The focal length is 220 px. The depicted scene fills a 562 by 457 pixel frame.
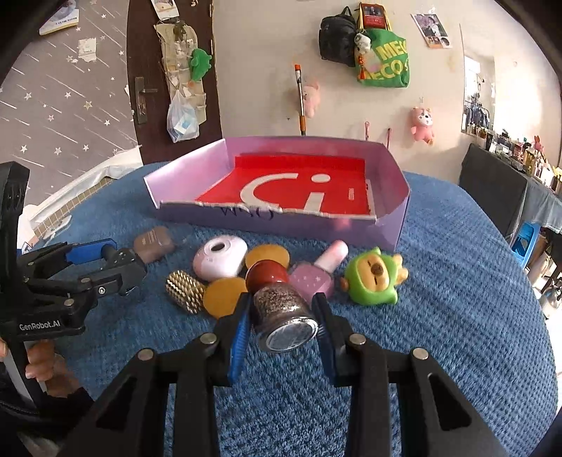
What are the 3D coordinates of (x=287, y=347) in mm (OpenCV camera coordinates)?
(3, 51, 99)

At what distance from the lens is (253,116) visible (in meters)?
1.347

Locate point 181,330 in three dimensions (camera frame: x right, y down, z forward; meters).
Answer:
(-0.078, 0.067, 0.146)

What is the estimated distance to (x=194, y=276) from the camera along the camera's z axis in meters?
0.193

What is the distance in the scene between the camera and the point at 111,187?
1.579 ft

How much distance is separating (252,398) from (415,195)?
0.360 m

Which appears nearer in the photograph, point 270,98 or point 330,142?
point 330,142

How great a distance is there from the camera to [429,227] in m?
0.233

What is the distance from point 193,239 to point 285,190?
16.1cm

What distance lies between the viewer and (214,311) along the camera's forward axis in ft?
0.469

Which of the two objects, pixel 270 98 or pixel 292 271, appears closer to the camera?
pixel 292 271

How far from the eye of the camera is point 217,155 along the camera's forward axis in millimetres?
394

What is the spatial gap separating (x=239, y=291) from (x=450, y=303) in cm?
18.0

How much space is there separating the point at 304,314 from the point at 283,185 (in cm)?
28.1

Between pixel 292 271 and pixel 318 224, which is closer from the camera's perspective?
pixel 292 271

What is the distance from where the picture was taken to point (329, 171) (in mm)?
371

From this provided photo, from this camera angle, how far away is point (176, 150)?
1079mm

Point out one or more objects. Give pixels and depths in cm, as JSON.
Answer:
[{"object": "glitter bottle", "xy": [281, 312], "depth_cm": 9.4}]
